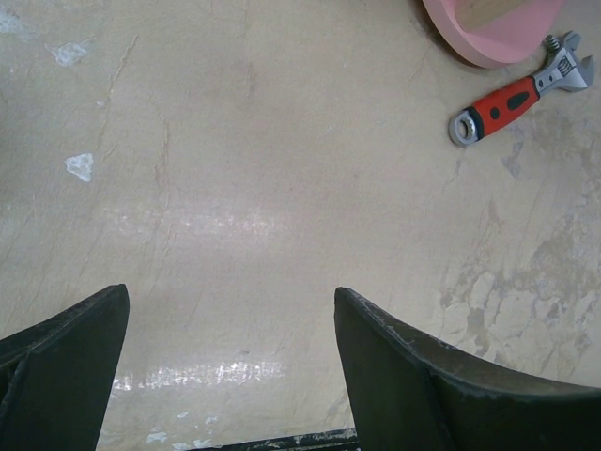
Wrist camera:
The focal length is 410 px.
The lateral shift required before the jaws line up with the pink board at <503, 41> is 0.25 meters to the right.
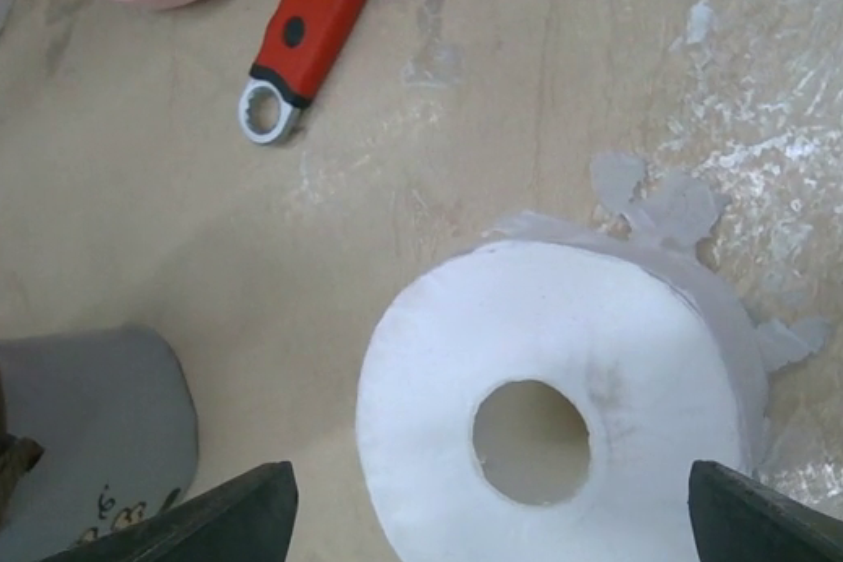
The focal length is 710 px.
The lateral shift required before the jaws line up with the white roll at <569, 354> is 0.02 meters to the right.
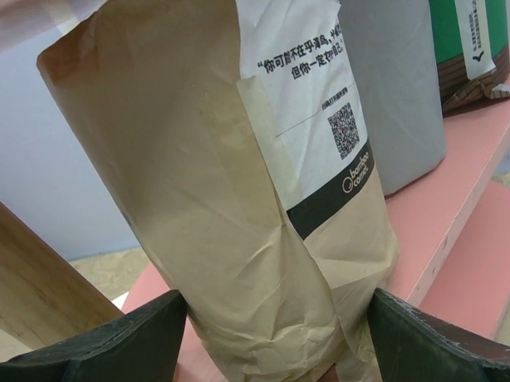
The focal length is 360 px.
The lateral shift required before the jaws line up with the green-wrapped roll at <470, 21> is 0.12 meters to the right.
